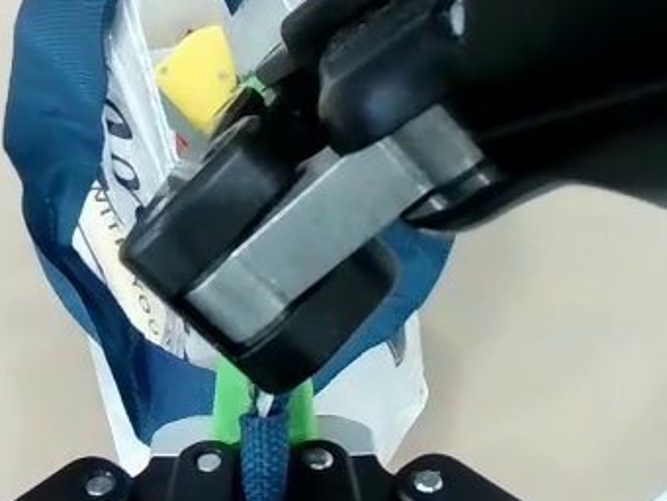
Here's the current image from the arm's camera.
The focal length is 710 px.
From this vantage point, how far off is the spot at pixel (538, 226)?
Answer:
I'd estimate 431 millimeters.
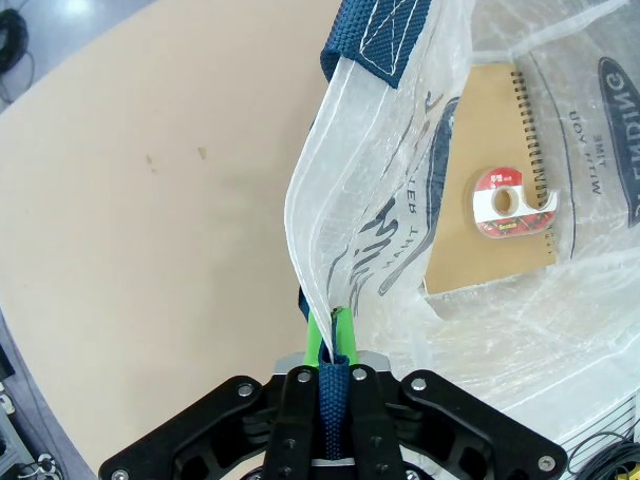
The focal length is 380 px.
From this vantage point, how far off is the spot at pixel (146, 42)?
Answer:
I'd estimate 346 millimeters.
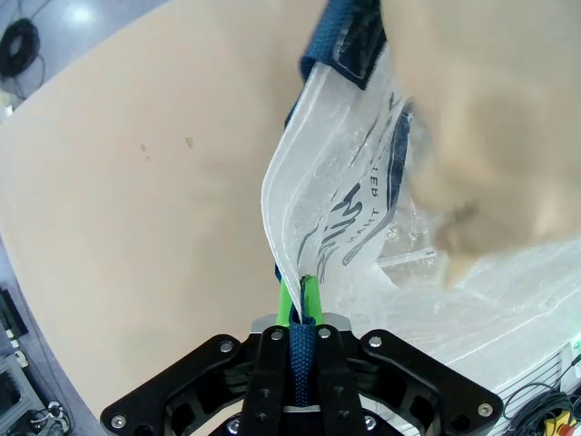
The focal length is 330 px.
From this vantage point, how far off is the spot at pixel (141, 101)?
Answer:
I'd estimate 353 millimeters.
